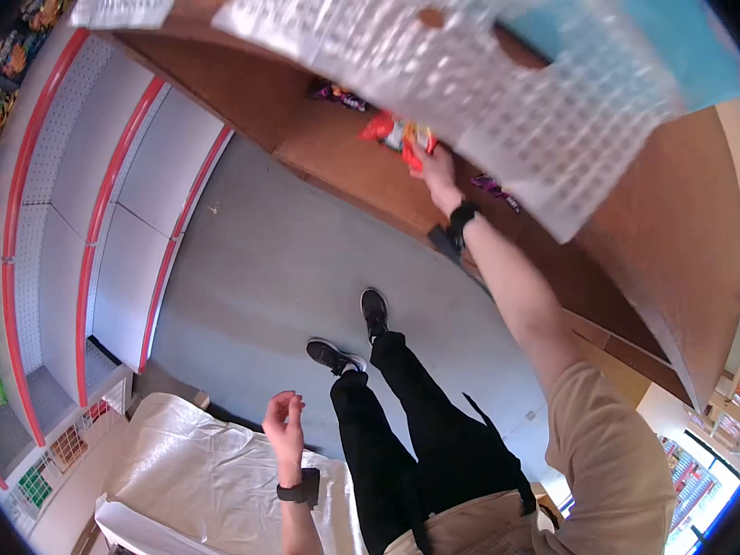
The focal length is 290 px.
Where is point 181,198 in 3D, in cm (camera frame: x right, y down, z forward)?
(-67.0, -28.0, 83.0)

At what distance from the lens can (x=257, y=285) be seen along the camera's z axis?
109.0 cm

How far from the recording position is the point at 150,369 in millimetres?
1086

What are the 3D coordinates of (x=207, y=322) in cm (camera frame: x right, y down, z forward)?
(-70.5, 20.1, 109.3)

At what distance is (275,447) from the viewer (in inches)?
15.16

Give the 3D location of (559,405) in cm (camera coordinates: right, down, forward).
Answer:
(17.8, 12.1, 20.4)

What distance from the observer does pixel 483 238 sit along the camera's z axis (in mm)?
368

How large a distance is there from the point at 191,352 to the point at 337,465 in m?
0.863

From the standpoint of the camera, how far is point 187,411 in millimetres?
928

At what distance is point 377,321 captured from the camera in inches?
44.05

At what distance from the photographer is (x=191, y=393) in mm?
1089

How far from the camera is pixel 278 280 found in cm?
109.1

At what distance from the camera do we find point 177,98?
0.751m

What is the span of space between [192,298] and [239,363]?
348 mm
